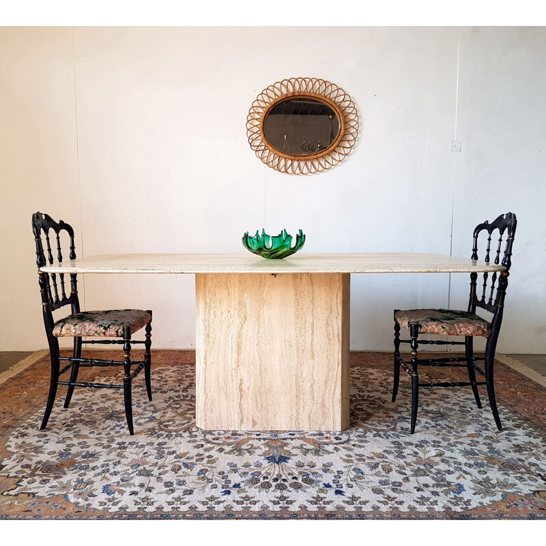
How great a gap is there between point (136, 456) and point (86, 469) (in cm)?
20

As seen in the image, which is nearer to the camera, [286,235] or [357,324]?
[286,235]

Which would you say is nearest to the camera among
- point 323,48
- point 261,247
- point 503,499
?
point 503,499

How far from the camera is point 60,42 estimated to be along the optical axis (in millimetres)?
3592

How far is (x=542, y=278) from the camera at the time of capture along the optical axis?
12.2 ft

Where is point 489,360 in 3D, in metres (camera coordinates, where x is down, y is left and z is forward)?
(0.42, -1.04, 2.27)

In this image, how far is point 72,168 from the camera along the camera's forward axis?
3.68 metres

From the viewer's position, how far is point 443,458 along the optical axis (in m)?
1.98

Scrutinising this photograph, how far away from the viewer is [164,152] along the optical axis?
3672 mm

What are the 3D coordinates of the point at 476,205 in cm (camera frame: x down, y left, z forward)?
(-52, -159, 368)

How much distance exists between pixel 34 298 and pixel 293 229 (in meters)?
2.14

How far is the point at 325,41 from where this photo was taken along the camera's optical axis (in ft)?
11.8

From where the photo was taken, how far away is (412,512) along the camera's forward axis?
1582mm

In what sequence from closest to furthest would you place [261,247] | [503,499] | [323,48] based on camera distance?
[503,499] → [261,247] → [323,48]

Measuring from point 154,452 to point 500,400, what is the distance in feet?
6.27

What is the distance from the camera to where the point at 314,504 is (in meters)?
1.62

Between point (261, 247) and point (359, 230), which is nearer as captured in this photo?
point (261, 247)

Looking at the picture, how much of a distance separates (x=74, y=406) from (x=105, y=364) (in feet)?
1.70

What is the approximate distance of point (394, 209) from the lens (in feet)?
12.1

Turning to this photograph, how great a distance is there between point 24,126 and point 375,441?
340 centimetres

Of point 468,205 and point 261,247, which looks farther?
point 468,205

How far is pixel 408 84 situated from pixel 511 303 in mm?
1895

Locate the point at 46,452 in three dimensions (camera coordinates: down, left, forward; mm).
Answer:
(773, 975, 2029)
